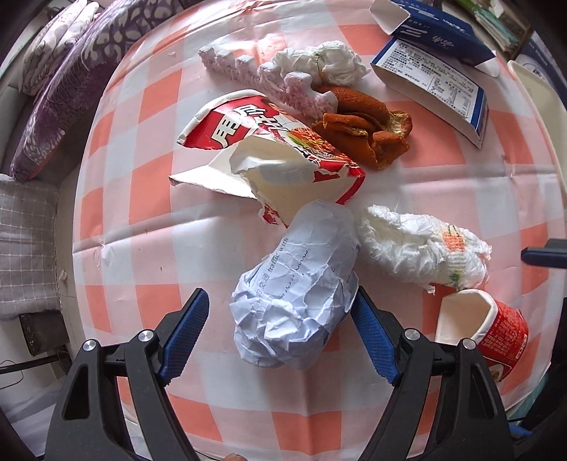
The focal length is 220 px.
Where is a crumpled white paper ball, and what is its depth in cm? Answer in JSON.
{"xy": [301, 284], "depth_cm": 8.5}
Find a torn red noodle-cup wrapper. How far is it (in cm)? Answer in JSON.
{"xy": [269, 142], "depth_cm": 8.2}
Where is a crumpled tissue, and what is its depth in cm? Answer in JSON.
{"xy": [422, 252], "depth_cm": 8.7}
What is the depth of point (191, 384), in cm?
14.1
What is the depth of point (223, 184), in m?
0.13
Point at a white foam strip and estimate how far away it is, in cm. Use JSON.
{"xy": [248, 71], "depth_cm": 13.0}
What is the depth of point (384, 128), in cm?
11.3
